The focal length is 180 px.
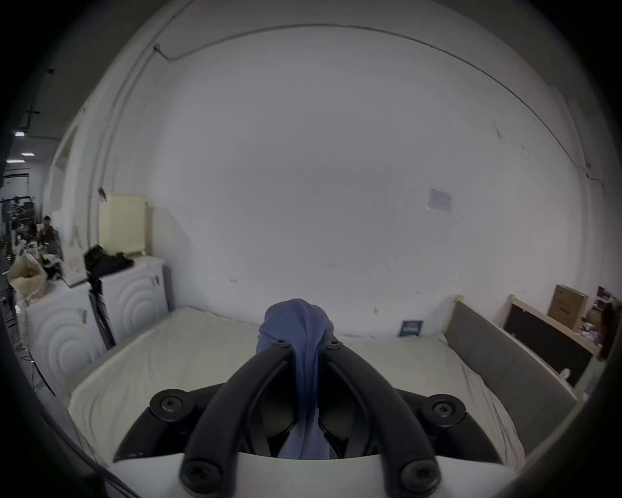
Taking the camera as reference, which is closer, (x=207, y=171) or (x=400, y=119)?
(x=400, y=119)

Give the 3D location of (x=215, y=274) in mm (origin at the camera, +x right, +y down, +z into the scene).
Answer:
(-676, 173, 1181)

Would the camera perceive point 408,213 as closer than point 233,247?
Yes

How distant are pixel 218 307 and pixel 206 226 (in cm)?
59.3

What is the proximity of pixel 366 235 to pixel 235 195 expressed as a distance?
0.862 m

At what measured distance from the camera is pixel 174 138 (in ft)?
3.518

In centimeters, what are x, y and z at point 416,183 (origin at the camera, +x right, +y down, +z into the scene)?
(65.3, -41.3, 98.3)

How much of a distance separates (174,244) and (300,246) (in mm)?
1012

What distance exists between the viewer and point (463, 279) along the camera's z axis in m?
1.036

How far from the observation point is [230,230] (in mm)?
1129

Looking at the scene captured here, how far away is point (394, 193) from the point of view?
39.64 inches

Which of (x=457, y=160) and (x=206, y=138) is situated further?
(x=206, y=138)

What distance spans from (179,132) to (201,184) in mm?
599

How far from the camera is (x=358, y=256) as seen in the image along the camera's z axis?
3.550 feet

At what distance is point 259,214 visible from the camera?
1098mm

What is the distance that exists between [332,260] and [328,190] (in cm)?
41.8

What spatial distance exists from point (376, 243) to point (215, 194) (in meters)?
1.091

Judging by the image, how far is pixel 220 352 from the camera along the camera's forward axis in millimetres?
777

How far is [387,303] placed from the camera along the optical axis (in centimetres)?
110.7

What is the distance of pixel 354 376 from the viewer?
61 mm

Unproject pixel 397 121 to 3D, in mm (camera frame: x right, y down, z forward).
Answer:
(559, -839, 926)
